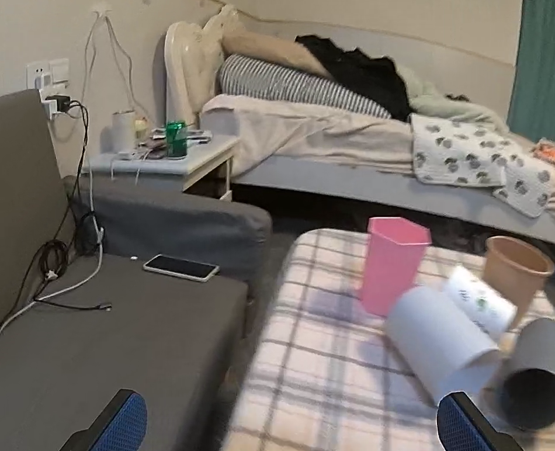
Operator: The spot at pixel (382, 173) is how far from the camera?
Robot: 1411 mm
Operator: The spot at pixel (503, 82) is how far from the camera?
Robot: 2414 mm
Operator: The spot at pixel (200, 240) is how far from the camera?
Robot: 807 mm
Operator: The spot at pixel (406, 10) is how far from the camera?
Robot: 2379 mm
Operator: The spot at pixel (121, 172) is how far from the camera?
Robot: 1022 mm
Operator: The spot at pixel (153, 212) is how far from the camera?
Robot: 808 mm
